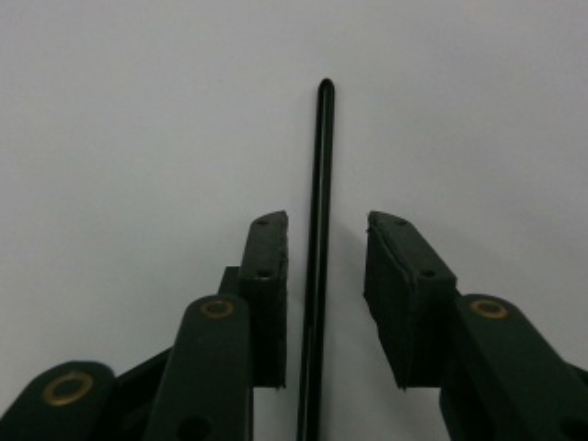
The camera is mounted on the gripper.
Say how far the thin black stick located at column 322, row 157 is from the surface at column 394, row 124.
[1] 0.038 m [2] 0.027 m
[2] 0.027 m
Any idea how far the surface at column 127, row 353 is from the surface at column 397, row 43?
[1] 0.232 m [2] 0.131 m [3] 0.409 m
[2] 0.131 m
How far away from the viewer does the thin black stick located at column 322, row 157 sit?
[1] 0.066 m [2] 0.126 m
[2] 0.126 m
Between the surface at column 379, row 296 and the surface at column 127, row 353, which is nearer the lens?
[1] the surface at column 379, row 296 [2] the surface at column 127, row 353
[1] the surface at column 379, row 296
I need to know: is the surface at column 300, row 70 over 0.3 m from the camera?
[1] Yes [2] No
[2] No
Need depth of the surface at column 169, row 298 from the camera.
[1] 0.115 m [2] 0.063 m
[1] 0.115 m
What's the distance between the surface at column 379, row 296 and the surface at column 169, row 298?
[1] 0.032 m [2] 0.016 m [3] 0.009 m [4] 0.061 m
[4] 0.061 m
